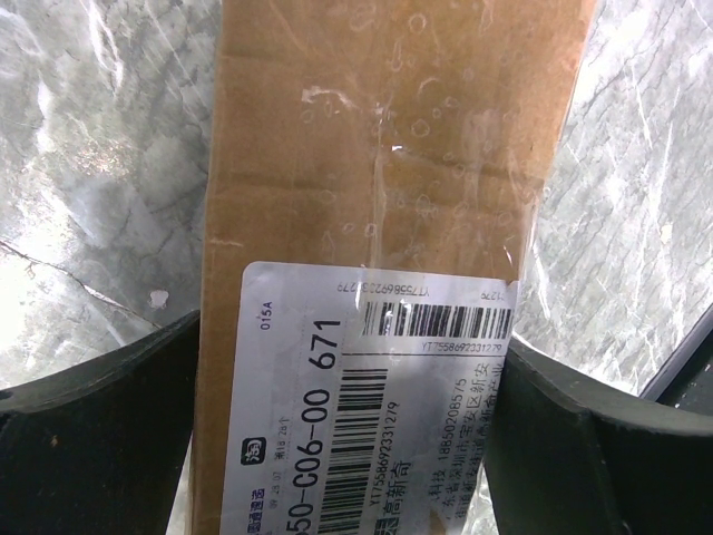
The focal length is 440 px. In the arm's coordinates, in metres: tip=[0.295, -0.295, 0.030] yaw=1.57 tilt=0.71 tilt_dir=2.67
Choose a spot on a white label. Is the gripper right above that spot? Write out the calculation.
White label: pixel (368, 368)
Spot straight below the gripper: (337, 322)
Offset right in the image ≈ -0.010 m (measured parallel to the ground, though from here the point appears right of the landing spot)
Offset up in the image ≈ 0.010 m (measured parallel to the ground, though from here the point appears below the landing spot)
Image right, in the arm's axes = (cos(yaw), sin(yaw)) = (cos(1.57), sin(1.57)) = (0.001, 1.000)
Image up, in the arm's axes = (-sin(yaw), cos(yaw)) = (-1.000, 0.001)
Move = offset right · image right + offset up · image up = -0.010 · (0.001, 1.000) + 0.010 · (-1.000, 0.001) = (-0.010, -0.010) m
Target = tip + move = (0.295, -0.295) + (-0.010, -0.010) = (0.285, -0.305) m
Distance to move = √((-0.010)² + (-0.010)²) = 0.014 m
Lined up (within 0.02 m)? 0.014 < 0.02, so yes
